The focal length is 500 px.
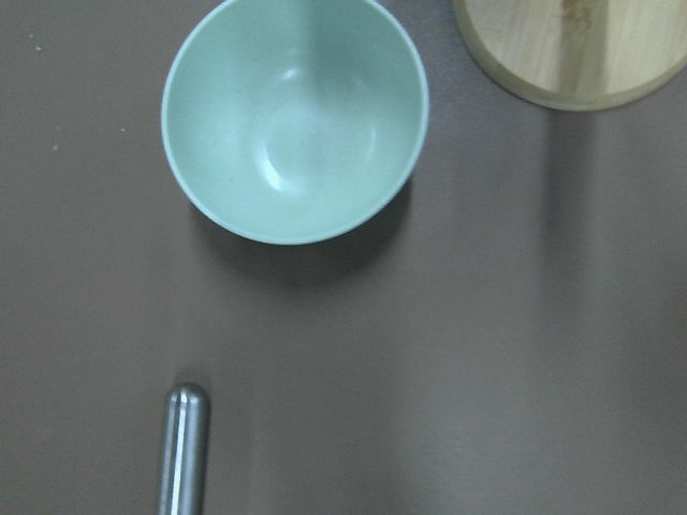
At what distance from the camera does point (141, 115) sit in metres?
0.31

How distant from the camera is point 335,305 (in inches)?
11.67

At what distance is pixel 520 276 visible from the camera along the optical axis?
0.29 m

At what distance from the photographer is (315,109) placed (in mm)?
298

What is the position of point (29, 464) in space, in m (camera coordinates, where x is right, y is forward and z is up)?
(-0.197, 0.309, -0.130)

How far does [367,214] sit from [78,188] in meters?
0.20

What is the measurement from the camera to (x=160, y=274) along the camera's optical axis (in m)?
0.31

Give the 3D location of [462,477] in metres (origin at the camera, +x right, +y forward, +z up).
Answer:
(0.067, 0.285, -0.128)

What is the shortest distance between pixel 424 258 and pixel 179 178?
142 millimetres

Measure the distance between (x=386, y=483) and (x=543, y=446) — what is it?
0.301 ft

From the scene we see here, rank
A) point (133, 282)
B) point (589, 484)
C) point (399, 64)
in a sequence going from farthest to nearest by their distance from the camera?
point (133, 282) > point (589, 484) > point (399, 64)

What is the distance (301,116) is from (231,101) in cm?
4.1

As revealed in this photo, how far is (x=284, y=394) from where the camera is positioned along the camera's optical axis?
0.30 m

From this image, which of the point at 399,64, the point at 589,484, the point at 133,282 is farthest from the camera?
the point at 133,282

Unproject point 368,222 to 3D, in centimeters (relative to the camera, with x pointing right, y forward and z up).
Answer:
(1.4, 29.6, 2.0)

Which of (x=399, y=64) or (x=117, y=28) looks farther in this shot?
(x=117, y=28)

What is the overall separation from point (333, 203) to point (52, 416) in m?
0.22

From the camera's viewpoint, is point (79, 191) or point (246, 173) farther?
point (79, 191)

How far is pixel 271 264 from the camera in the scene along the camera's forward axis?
30.1 centimetres

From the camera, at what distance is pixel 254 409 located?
0.977ft

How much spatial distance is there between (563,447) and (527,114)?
0.632 feet

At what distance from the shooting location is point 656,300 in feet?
0.91

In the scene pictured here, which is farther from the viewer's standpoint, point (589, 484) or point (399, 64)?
point (589, 484)
